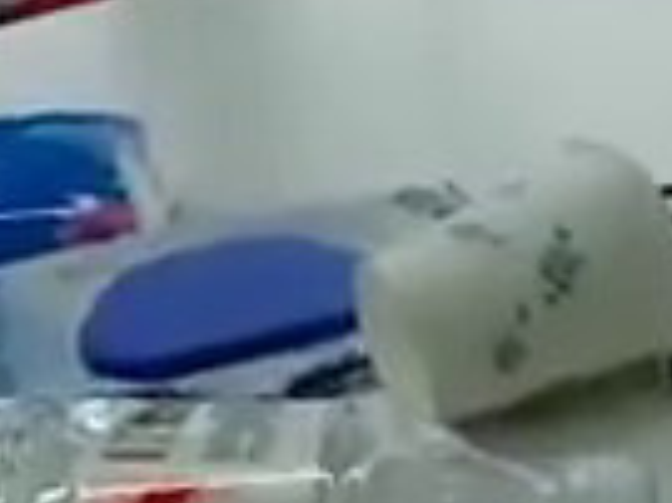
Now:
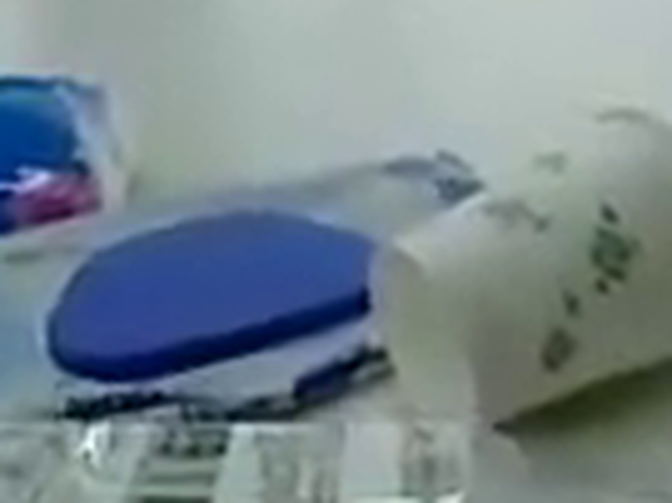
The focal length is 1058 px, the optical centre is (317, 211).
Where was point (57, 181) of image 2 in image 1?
[102, 207]
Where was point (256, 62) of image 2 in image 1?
[303, 98]
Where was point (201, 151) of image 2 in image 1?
[245, 180]
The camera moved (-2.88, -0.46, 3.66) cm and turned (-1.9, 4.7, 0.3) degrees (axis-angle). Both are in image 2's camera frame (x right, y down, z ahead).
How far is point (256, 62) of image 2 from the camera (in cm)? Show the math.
Match in image 1: (303, 98)
Lens distortion: small
Corrected for the turn = (303, 98) rotated by (1.9, -4.7, -0.3) degrees = (215, 62)
Disparity in x = 215 - 256 = -41 px
Pixels from centre = 215 - 317 = -102 px
Depth = (focal length * move right - pixels from centre * move ahead) / disparity = (1058 * (-2.88) - (-102) * 3.66) / (-41) = (-3047.04 - (-373.32)) / (-41) = -2673.72 / (-41) = 65.2 cm
